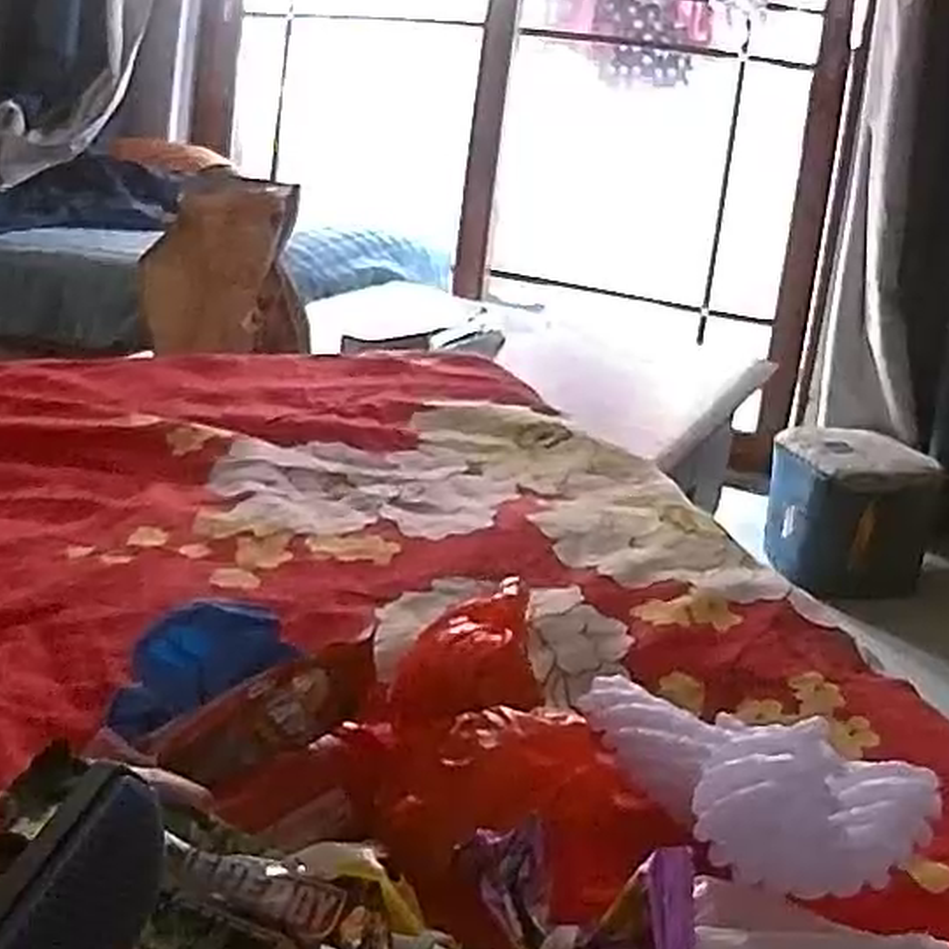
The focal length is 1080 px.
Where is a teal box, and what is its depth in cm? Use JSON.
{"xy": [848, 497], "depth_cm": 184.5}
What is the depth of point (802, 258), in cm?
236.9
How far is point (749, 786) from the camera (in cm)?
24.1
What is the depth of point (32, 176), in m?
2.133
